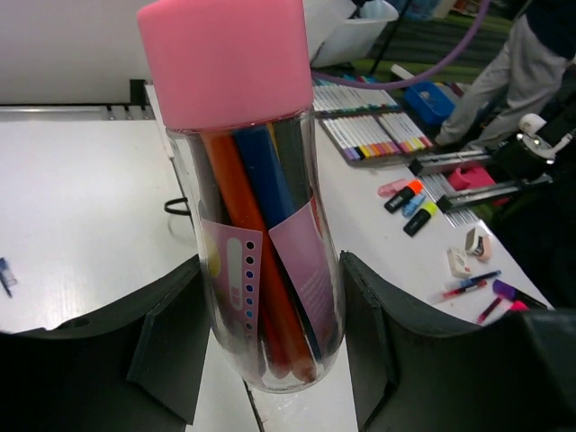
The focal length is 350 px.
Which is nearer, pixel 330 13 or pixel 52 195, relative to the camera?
pixel 330 13

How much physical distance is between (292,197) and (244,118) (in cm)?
2.5

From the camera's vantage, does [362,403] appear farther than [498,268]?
No

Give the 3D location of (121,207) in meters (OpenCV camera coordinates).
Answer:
(-0.248, -0.013, 0.513)

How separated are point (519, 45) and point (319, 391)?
2265 mm

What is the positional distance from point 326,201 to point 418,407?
59.4 centimetres

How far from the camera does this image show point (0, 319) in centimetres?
38.3

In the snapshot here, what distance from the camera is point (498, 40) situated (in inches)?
183.79

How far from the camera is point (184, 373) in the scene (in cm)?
10.5

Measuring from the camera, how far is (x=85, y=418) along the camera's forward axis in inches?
2.39

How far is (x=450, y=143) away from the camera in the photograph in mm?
2639

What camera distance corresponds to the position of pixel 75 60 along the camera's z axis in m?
0.61

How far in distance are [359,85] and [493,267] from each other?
51.3 cm

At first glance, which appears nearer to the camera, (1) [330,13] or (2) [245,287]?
(2) [245,287]

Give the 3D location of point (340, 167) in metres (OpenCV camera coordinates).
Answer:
(0.101, -0.100, 0.726)

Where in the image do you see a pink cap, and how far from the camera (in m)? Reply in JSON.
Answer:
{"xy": [225, 58], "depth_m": 0.078}

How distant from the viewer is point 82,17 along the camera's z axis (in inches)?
22.33

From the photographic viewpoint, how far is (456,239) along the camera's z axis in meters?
0.70

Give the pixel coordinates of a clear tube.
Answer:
(261, 270)
